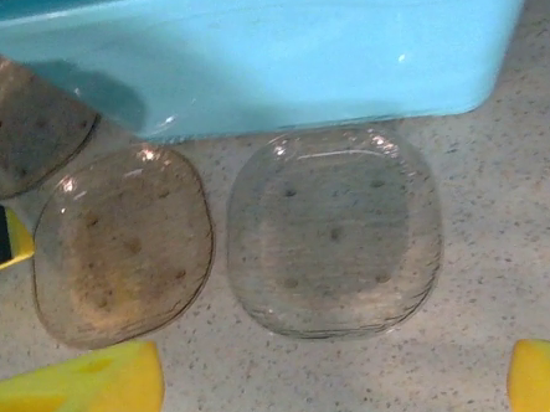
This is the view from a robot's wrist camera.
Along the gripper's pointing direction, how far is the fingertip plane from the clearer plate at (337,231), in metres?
Approximately 0.219 m.

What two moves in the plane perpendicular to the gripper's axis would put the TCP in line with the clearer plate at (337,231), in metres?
Right by 0.004 m / down by 0.105 m.

